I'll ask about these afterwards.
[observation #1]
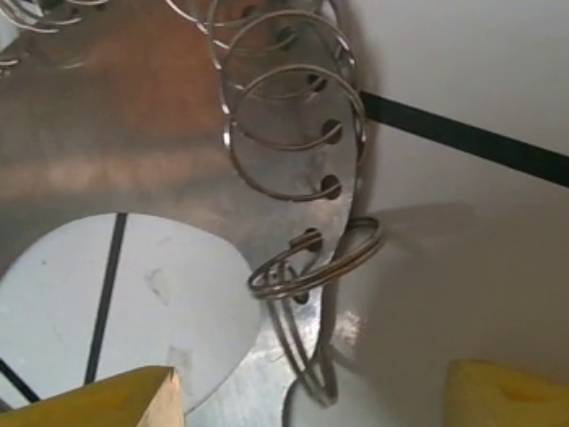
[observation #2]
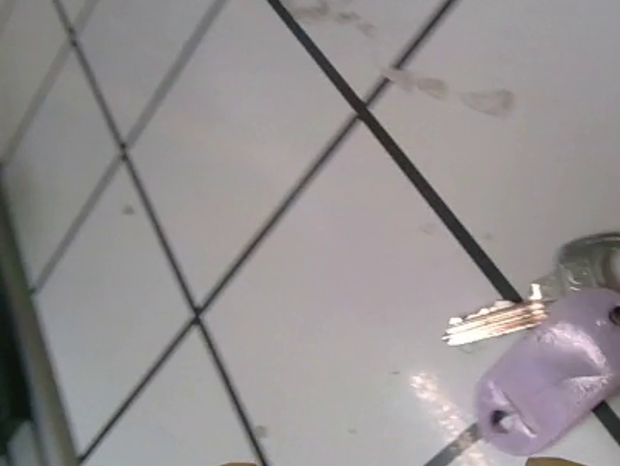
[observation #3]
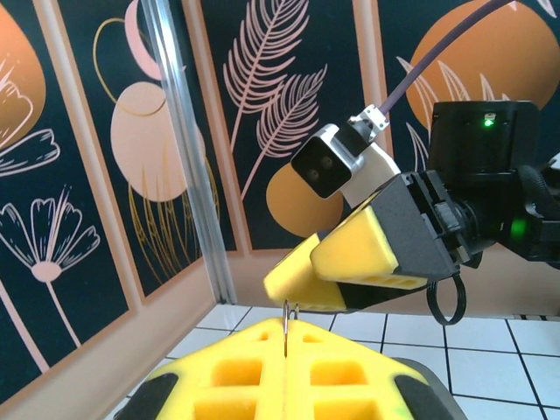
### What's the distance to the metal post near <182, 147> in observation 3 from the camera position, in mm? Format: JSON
{"answer_mm": 808}

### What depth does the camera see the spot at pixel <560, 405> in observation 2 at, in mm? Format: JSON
{"answer_mm": 133}

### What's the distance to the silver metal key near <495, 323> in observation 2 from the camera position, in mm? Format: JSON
{"answer_mm": 150}

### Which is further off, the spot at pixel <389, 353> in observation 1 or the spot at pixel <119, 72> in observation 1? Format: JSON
{"answer": "spot at pixel <119, 72> in observation 1"}

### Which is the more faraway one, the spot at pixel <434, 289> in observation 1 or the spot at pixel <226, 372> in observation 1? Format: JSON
{"answer": "spot at pixel <226, 372> in observation 1"}

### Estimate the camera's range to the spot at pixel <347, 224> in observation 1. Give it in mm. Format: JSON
{"answer_mm": 106}

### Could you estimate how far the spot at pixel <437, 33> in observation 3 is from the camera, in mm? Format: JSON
{"answer_mm": 592}

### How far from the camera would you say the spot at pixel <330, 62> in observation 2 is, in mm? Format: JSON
{"answer_mm": 209}

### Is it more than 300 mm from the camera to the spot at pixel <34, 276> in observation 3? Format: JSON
{"answer": true}

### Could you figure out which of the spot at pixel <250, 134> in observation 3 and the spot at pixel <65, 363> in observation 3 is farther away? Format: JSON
{"answer": "spot at pixel <250, 134> in observation 3"}

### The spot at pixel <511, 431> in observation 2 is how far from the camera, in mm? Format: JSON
{"answer_mm": 141}

